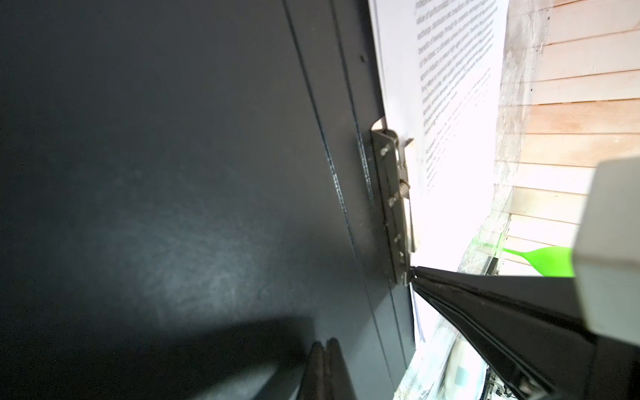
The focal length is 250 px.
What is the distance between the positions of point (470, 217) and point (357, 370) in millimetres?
218

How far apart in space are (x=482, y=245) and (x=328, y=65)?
440mm

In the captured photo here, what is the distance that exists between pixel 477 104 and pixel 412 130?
12.5 centimetres

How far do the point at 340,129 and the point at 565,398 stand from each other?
0.118 meters

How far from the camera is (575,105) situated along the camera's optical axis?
569 millimetres

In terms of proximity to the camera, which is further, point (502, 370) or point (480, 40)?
point (480, 40)

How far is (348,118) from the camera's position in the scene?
88 mm

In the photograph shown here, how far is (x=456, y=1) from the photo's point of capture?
13.3 cm

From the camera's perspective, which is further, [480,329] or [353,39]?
[480,329]

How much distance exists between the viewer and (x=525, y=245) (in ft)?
2.359

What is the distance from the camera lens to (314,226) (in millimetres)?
86

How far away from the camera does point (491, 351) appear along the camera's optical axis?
122mm

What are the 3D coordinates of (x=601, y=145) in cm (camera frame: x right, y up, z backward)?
(64.8, 11.6, -56.0)

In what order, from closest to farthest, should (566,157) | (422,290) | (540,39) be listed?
1. (422,290)
2. (540,39)
3. (566,157)

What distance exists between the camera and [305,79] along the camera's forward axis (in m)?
0.072

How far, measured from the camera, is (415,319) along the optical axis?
18.5 cm

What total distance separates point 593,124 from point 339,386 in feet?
2.685

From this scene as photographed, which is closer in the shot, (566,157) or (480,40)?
(480,40)

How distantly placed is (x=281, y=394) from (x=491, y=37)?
26.2 cm

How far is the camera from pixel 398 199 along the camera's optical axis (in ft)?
0.369

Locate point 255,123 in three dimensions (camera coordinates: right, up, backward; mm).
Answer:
(-16, 18, -63)

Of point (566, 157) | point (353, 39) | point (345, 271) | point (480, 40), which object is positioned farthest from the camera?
point (566, 157)

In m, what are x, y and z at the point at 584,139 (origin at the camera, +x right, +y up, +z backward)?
(0.622, 0.133, -0.574)
